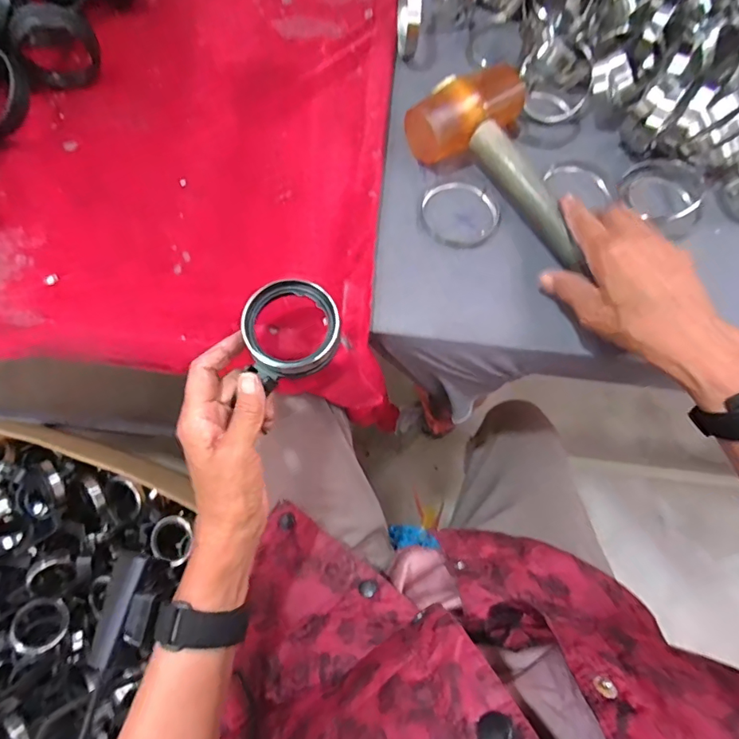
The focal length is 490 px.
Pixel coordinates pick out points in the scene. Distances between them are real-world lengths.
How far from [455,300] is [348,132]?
0.639ft

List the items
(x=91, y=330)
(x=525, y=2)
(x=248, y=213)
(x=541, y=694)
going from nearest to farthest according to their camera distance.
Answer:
(x=541, y=694) < (x=91, y=330) < (x=248, y=213) < (x=525, y=2)

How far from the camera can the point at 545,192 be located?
0.433 metres

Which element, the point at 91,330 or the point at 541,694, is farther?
the point at 91,330

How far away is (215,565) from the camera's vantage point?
1.047ft

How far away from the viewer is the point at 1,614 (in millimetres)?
717

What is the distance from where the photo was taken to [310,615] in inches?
15.77

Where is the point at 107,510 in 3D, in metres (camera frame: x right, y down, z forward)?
(-0.414, 0.224, 0.755)

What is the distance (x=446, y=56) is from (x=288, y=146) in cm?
21.5

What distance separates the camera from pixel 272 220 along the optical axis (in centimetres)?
43.5

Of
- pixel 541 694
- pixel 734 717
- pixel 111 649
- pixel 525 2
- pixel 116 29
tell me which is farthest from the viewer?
pixel 525 2

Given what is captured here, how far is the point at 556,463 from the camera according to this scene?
66.4 cm

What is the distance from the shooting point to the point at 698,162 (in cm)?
46.9

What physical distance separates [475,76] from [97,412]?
106.3 cm

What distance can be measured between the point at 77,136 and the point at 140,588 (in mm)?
411

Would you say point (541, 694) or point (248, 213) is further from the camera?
point (248, 213)

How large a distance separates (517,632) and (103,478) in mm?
674

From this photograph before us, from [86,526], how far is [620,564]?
3.420 feet

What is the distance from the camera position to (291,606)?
40.7cm

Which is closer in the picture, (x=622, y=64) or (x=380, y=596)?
(x=380, y=596)

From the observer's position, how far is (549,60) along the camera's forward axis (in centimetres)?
49.5

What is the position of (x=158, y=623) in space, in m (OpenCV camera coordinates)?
(-0.138, 0.165, 0.313)

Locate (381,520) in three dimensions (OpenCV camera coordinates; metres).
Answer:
(0.012, 0.163, 0.526)
